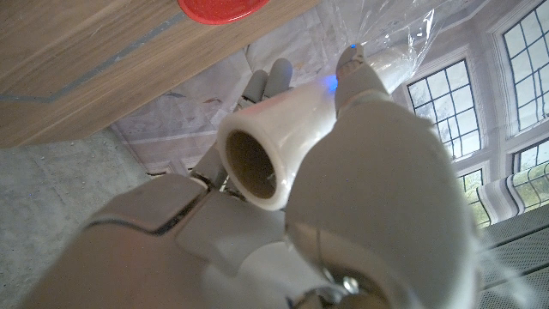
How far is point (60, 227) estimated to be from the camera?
0.490 metres

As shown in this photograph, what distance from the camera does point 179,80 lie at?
0.563 metres

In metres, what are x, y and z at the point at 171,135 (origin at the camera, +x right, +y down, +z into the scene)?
(-0.355, -0.081, 0.636)

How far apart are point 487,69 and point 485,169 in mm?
296

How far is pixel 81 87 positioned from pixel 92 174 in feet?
1.187

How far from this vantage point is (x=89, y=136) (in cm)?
63.0

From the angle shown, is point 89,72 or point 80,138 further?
point 80,138

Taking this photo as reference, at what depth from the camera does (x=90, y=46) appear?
29.5 centimetres

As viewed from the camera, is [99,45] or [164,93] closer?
[99,45]

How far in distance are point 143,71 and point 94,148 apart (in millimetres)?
422

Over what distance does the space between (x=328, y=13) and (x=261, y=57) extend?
22.4 cm

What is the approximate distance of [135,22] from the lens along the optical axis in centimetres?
29.6

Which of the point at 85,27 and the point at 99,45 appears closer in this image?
the point at 85,27

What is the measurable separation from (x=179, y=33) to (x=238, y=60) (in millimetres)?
235

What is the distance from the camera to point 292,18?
549mm

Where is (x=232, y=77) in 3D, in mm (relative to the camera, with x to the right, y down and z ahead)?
(-139, -240, 592)

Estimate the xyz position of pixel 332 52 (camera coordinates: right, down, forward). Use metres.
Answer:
(0.161, -0.297, 0.564)

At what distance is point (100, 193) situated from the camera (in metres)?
0.614

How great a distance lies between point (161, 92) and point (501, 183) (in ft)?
3.771

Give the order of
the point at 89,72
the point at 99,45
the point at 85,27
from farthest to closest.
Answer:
the point at 89,72, the point at 99,45, the point at 85,27

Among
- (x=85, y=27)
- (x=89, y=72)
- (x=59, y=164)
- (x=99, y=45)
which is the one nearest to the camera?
(x=85, y=27)

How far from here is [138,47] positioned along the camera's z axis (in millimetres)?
349

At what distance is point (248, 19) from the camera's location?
442 mm
